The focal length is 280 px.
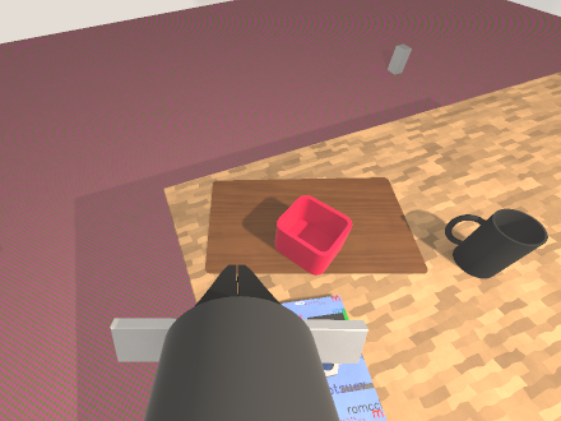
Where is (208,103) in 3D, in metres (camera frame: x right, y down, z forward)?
(-0.667, -0.948, 2.402)

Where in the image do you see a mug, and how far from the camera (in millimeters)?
(494, 244), 493 millimeters

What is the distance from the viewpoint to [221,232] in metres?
0.549

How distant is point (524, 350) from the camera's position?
486mm

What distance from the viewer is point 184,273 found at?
1.428 metres

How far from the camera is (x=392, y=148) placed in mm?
750

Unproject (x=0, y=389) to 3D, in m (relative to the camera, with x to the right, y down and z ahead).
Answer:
(-1.201, 0.767, 1.010)

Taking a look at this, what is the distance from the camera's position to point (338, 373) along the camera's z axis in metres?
0.417

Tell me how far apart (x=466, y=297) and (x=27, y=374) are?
1609mm

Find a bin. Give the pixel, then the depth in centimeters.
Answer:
[314, 231], 57.0 centimeters

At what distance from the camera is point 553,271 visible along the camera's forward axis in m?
0.576

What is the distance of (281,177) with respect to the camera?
0.659m

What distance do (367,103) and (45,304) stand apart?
2.661 metres

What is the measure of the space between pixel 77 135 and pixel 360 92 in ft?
7.993

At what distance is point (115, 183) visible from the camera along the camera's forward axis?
1.759 meters
